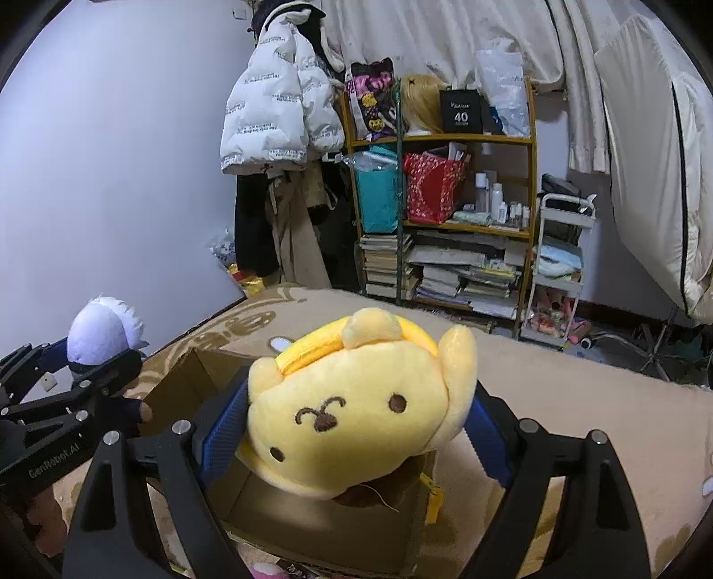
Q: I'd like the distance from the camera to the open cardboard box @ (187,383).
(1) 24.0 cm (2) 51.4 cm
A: 1
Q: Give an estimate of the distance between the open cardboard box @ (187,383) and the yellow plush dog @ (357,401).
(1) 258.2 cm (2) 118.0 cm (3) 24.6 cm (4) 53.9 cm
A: 3
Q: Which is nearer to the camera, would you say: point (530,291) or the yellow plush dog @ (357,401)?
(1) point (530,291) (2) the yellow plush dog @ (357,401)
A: 2
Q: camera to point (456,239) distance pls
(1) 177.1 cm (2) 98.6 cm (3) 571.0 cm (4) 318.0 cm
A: 2
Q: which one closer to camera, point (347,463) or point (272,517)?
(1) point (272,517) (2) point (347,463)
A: 2
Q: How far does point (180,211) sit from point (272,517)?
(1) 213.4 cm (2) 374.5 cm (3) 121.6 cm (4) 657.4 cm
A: 3
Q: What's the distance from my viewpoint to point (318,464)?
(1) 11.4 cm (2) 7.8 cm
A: 2
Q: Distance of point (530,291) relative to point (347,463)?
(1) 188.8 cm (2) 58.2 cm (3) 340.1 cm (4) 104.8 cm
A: 4
